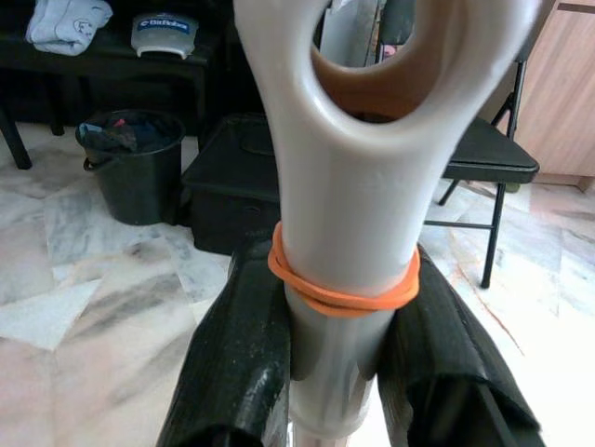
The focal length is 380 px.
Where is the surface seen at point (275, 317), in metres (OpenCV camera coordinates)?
(-0.004, 0.016, 0.063)

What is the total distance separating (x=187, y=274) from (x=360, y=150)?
105.6 centimetres

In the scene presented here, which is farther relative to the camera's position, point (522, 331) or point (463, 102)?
point (522, 331)

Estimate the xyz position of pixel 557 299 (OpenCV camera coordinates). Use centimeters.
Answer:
(78.6, 23.8, 115.2)

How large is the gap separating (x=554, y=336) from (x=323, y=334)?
123.5 centimetres

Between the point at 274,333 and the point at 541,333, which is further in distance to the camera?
the point at 541,333

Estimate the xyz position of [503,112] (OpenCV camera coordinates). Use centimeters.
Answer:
(60.7, -32.6, 112.7)

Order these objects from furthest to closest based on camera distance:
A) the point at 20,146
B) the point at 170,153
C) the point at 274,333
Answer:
the point at 20,146
the point at 170,153
the point at 274,333

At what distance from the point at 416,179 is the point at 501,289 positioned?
49.53 inches

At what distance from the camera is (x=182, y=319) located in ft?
3.10

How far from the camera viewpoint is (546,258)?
1.29m

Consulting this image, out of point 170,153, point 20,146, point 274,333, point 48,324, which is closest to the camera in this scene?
point 274,333

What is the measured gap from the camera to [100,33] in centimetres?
109.0

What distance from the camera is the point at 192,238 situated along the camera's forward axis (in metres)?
1.17

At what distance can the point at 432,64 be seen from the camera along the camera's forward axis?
71 mm

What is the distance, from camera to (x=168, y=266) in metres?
1.07

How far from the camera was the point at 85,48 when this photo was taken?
105.0 cm

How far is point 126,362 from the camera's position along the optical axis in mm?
853

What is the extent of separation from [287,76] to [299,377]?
5.9cm

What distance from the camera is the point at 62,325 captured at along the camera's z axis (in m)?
0.90

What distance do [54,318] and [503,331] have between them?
3.805ft

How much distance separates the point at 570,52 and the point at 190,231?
1.42 meters
